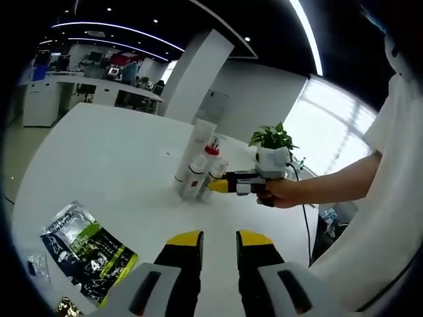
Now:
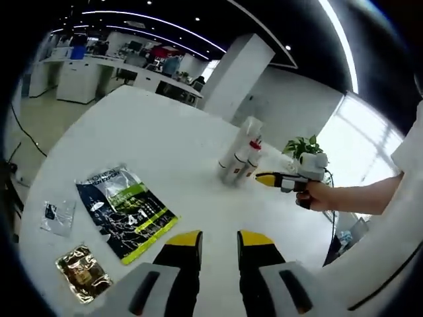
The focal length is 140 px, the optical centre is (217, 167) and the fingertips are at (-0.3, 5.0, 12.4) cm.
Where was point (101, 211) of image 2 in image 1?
[66, 260]
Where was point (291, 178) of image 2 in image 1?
[247, 181]
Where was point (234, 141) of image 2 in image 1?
[186, 152]
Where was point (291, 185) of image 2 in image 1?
[247, 189]
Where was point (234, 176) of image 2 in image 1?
[193, 189]
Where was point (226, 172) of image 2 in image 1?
[183, 186]
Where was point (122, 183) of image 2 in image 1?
[78, 225]
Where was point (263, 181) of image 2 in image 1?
[216, 188]
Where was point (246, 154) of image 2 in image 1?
[202, 163]
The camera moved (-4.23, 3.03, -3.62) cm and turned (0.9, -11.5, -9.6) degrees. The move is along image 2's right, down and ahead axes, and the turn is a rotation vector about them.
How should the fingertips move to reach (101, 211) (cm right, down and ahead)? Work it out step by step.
Same point in image 1: (66, 260)
Lens distortion: too large to triangulate
Depth by eye ≈ 13.5 cm
Right of the camera ≈ -16.1 cm
Down from the camera ≈ 6.1 cm
From the fingertips = (right, down, depth) − fingertips = (-16.1, 6.1, 13.5) − (-0.3, 5.0, 12.4) = (-15.8, 1.1, 1.1) cm
Is that point where the fingertips would close? no
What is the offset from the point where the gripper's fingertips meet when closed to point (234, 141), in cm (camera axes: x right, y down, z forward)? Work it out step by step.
Same point in image 1: (186, 152)
Lens distortion: small
With the camera's turn undone = (186, 152) rotated by (-0.9, 11.5, 9.6) degrees = (217, 152)
Parallax in x = 217 − 234 = -17 px
Pixels from centre = 217 − 217 = 0 px
Depth = (focal length × move right − pixels from centre × move ahead) ÷ parallax = (140 × (-4.23) − 0 × (-3.62)) ÷ (-17) = (-592.2 − 0) ÷ (-17) = -592.2 ÷ (-17) = 34.8 cm
Right of the camera = (x − centre x) × depth ÷ focal length = (234 − 217) × 34.8 ÷ 140 = 4.2 cm
Down from the camera = (y − centre y) × depth ÷ focal length = (141 − 167) × 34.8 ÷ 140 = -6.5 cm
From the fingertips = (right, down, depth) − fingertips = (4.2, -6.5, 34.8) − (-0.3, 5.0, 12.4) = (4.5, -11.5, 22.4) cm
Is that point where the fingertips would close? no
